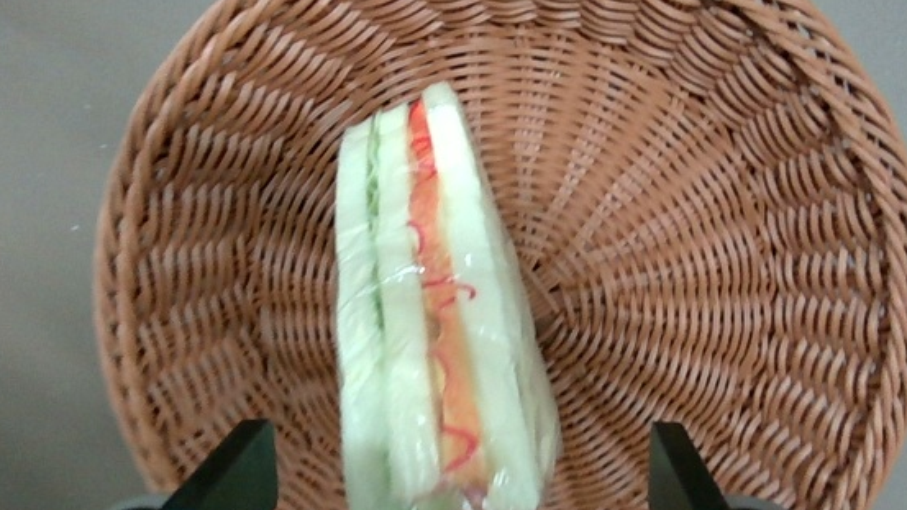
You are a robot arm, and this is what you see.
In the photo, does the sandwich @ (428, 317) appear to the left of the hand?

yes

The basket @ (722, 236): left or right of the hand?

right

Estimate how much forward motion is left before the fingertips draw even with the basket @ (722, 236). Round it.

about 0.10 m

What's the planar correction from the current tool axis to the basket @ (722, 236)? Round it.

0.10 m to the right and 0.03 m up

